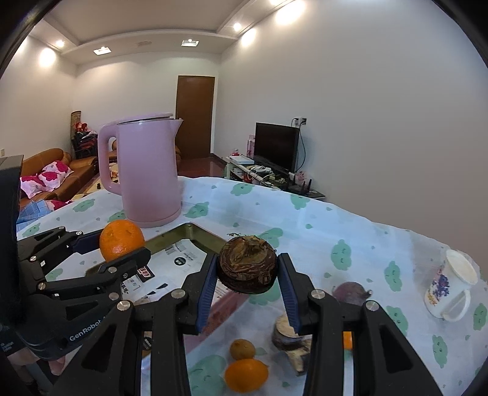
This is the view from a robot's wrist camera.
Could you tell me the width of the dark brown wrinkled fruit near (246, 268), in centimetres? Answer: Around 3.4 centimetres, I'd say.
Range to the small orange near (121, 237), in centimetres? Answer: 13.4 centimetres or so.
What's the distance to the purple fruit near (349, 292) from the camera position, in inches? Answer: Its depth is about 7.5 inches.
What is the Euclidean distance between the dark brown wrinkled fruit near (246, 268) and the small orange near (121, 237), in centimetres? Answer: My estimate is 11.3 centimetres.
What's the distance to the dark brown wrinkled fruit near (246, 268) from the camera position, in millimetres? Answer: It's 102 millimetres away.
